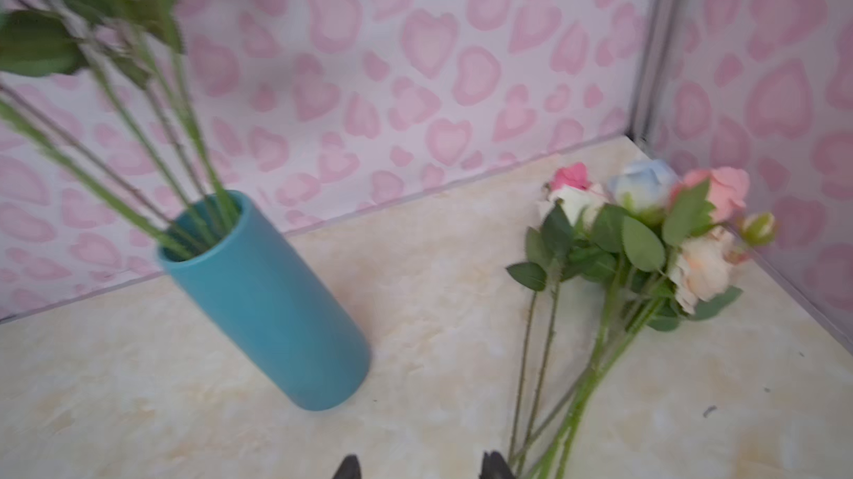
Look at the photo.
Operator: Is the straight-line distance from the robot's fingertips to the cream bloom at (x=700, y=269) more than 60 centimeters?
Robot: no
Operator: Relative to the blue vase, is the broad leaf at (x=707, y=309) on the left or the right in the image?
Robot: right
